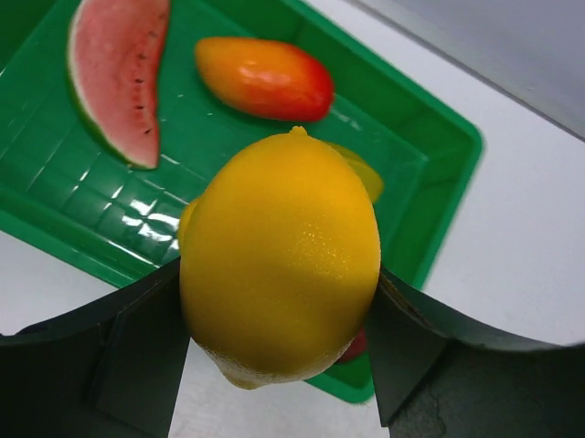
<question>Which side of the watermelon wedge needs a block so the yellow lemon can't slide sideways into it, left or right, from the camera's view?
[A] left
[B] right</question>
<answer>B</answer>
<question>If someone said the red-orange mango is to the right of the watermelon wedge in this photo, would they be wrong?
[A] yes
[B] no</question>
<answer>B</answer>
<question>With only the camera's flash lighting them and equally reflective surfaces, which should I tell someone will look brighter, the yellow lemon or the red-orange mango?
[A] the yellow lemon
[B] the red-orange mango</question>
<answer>A</answer>
